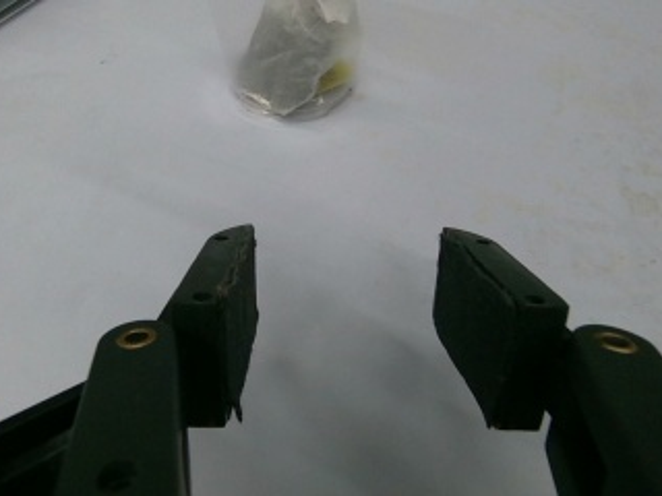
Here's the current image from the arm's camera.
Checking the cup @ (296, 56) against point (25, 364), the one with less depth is point (25, 364).
